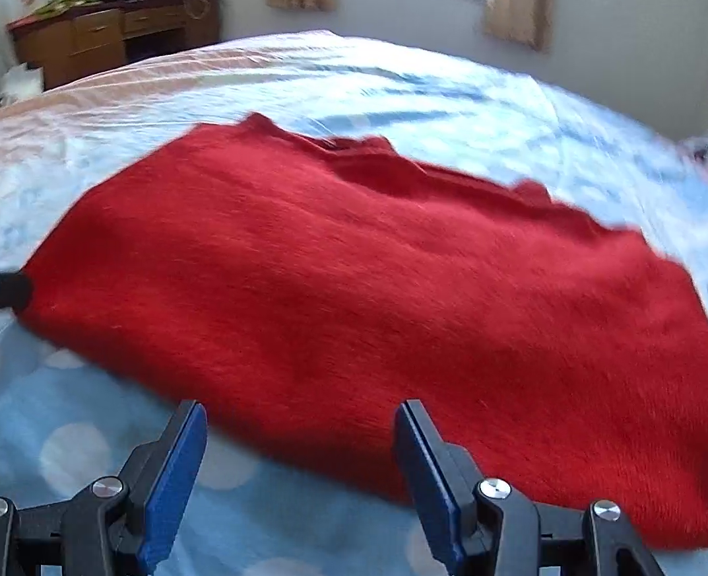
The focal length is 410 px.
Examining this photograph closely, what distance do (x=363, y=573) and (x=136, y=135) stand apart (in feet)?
1.332

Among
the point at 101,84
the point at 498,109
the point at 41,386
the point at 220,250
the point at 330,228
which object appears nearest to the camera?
the point at 41,386

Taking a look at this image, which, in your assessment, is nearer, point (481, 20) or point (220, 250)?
point (220, 250)

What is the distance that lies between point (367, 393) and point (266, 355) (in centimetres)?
3.9

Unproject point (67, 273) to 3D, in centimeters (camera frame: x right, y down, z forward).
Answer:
(-13.5, -0.8, 15.8)

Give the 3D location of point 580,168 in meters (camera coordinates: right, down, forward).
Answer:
(0.278, -0.144, 0.422)

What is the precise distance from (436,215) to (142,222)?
16.4cm

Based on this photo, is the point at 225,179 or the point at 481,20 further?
the point at 481,20

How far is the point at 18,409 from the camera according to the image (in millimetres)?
115

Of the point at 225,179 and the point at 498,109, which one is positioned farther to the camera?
the point at 498,109

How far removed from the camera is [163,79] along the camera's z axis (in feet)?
1.573

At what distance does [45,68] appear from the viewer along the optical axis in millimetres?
1248

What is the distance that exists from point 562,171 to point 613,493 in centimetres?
36.7

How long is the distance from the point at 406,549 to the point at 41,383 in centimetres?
15.4

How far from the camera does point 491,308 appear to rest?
0.173 metres

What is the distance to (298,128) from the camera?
37.2 centimetres

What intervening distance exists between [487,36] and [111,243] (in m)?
2.149

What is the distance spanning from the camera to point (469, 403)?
146 millimetres

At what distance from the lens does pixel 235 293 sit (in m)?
0.160

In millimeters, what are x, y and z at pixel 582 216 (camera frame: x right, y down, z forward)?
(175, -54, 271)

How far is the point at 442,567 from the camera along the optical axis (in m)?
0.105

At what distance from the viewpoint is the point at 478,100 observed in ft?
2.020

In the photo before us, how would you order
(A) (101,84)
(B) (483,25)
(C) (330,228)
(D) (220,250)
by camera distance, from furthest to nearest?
1. (B) (483,25)
2. (A) (101,84)
3. (C) (330,228)
4. (D) (220,250)
